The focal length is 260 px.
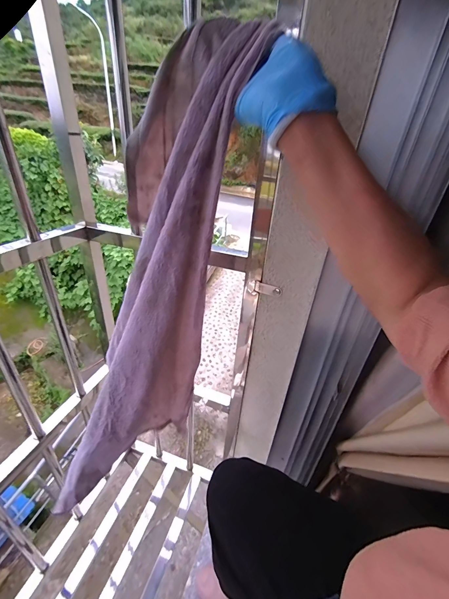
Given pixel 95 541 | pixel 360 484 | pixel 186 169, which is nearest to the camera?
pixel 186 169

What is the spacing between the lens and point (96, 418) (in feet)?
1.198

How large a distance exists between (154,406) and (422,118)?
506 mm

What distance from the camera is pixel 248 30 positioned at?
261 millimetres

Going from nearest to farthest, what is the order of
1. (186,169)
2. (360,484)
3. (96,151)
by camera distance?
(186,169) → (96,151) → (360,484)

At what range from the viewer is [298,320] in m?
0.467

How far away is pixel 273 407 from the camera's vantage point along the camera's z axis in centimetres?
58.4

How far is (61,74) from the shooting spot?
429 millimetres

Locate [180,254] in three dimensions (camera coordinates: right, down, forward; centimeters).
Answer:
(-5.3, -5.3, 31.2)

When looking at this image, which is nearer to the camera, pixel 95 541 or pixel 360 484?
pixel 360 484

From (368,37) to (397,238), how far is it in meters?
0.222

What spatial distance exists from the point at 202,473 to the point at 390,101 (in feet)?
3.427

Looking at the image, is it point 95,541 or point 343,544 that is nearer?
point 343,544

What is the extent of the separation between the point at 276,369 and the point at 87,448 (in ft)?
1.143

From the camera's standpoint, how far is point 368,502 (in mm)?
635

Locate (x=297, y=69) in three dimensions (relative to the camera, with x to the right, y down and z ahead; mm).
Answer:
(63, -200, 228)

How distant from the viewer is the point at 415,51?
0.272 m

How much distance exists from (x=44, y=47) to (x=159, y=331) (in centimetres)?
47.0

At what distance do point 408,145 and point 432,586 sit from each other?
40.0 centimetres

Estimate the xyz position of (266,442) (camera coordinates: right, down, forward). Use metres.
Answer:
(0.105, 0.354, 0.649)

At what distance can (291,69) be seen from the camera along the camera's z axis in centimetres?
22.9

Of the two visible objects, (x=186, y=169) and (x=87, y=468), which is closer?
(x=186, y=169)

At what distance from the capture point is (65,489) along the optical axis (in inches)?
14.43
